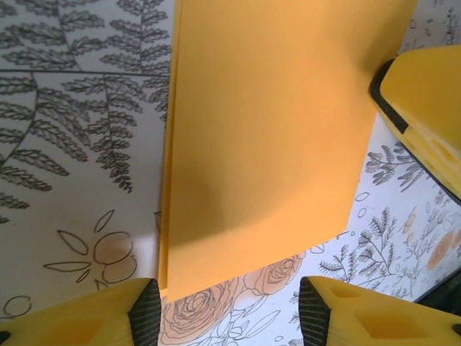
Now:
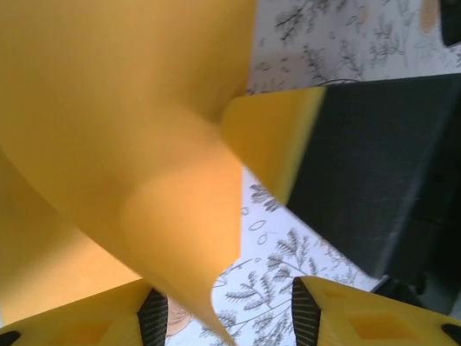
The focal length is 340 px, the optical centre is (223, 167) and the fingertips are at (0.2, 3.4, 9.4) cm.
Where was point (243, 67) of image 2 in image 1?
[405, 18]
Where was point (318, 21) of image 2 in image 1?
out of view
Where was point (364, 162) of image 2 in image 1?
out of view
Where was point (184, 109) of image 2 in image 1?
[343, 54]
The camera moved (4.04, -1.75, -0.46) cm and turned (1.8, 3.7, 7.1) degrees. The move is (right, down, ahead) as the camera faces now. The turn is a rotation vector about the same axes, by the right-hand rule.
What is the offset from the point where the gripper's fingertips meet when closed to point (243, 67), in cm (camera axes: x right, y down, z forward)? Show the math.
In image 1: (405, 18)
Lens distortion: small
With the camera's turn undone = (405, 18) rotated by (-1.8, -3.7, -7.1) degrees = (357, 16)
Parallax in x = 357 - 243 = 114 px
Pixels from centre = 357 - 223 = 134 px
Depth = (focal length · move right - pixels from centre · move ahead) / parallax = (340 · 4.04 - 134 · (-0.46)) / 114 = (1373.6 - (-61.64)) / 114 = 1435.24 / 114 = 12.6 cm
Right of the camera = (x - centre x) · depth / focal length = (243 - 223) · 12.6 / 340 = 0.7 cm
Down from the camera = (y - centre y) · depth / focal length = (67 - 167) · 12.6 / 340 = -3.7 cm
From the fingertips = (right, down, depth) - fingertips = (0.7, -3.7, 12.6) - (0.2, 3.4, 9.4) = (0.5, -7.1, 3.2) cm
Is that point where the fingertips would close? no
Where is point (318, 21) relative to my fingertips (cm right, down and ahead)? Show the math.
In image 1: out of view, so can't triangulate
Estimated depth ≈ 15.6 cm
Right of the camera = (x - centre x) · depth / focal length = (318 - 223) · 15.6 / 340 = 4.4 cm
Down from the camera = (y - centre y) · depth / focal length = (21 - 167) · 15.6 / 340 = -6.7 cm
From the fingertips = (right, down, depth) - fingertips = (4.4, -6.7, 15.6) - (0.2, 3.4, 9.4) = (4.2, -10.1, 6.2) cm
Is that point where the fingertips would close? no
